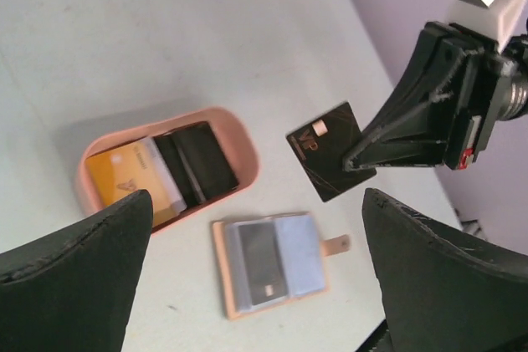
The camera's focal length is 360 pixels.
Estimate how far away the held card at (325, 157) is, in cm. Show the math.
True size ≈ 5.0 cm
Endpoints: (305, 170), (359, 138)
Size in pixels = √((359 − 305)² + (170 − 138)²) = 63 px
Depth = focal length × true size / size in pixels = 360 × 5.0 / 63 = 28.6 cm
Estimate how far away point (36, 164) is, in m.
0.319
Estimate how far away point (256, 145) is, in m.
0.479
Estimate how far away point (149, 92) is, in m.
0.411
